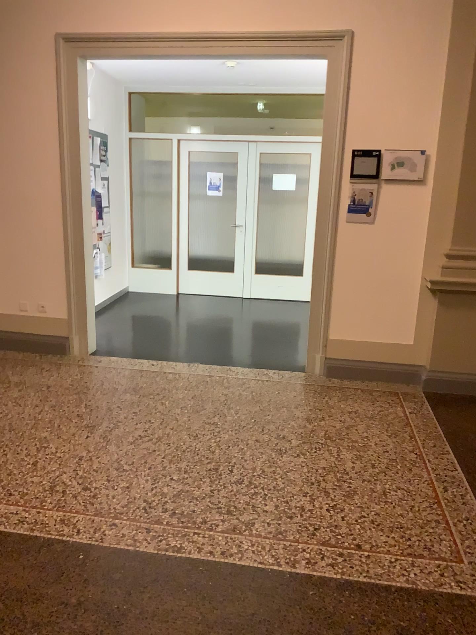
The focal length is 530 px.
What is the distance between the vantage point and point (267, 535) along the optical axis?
7.65 ft

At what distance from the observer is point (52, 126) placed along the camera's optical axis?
4266mm

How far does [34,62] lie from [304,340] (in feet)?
10.3

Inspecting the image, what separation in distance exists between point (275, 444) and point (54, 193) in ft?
9.06

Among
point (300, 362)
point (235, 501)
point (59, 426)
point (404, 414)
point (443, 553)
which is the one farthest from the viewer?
point (300, 362)

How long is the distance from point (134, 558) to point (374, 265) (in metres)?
2.84

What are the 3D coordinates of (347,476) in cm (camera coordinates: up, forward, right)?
(-89, 283, 59)

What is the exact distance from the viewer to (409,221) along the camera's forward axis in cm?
403

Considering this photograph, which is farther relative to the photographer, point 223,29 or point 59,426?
point 223,29

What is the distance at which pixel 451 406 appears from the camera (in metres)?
3.78

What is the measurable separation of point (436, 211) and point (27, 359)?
11.5 feet

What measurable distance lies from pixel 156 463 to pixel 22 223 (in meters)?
2.65

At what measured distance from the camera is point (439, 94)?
12.5 feet

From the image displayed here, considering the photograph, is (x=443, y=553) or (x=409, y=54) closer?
(x=443, y=553)

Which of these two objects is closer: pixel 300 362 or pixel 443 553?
pixel 443 553

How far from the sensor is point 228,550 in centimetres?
223

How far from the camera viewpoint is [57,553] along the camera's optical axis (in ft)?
7.17

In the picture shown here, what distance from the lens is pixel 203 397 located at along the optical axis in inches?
152

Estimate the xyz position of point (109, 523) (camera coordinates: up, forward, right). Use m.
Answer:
(-0.96, 2.38, -0.58)

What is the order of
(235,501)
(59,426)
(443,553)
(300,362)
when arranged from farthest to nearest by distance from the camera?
(300,362) > (59,426) > (235,501) > (443,553)

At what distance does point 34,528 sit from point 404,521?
1679 millimetres

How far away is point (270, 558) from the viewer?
2.19 m

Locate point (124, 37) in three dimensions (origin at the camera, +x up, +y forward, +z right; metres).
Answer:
(2.08, 4.02, -0.86)
